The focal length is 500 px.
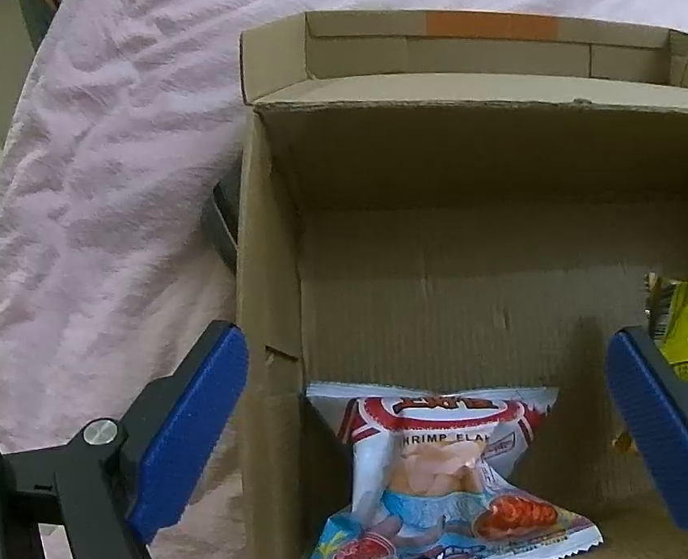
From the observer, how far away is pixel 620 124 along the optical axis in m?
0.171

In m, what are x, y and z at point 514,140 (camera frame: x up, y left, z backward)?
(0.056, -0.069, -0.187)

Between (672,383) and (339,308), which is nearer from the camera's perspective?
(672,383)

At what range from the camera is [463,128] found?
179 millimetres

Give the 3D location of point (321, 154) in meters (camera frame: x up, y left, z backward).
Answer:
(0.051, 0.010, -0.200)

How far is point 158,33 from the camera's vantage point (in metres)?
0.360

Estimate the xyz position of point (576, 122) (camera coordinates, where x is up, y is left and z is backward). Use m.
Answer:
(0.060, -0.090, -0.172)

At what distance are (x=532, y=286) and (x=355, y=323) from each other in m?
0.094

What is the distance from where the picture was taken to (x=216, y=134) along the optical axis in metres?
0.342

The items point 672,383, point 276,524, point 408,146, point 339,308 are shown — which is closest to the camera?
point 672,383

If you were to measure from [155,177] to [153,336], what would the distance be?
0.113 metres

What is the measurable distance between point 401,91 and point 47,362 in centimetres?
25.7

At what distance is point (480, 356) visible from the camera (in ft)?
0.800

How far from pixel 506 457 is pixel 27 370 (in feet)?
0.887

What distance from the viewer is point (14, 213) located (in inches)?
11.02

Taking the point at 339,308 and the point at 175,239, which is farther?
the point at 175,239

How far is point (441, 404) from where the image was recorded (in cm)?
19.9

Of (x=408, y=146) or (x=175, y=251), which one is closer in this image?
(x=408, y=146)

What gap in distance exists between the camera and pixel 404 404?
0.199 metres

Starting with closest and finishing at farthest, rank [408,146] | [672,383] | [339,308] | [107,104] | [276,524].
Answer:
1. [672,383]
2. [276,524]
3. [408,146]
4. [339,308]
5. [107,104]

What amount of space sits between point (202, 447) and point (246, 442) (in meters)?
0.057

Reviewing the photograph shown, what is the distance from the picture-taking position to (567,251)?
253 millimetres

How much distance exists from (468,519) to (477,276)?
0.425 feet
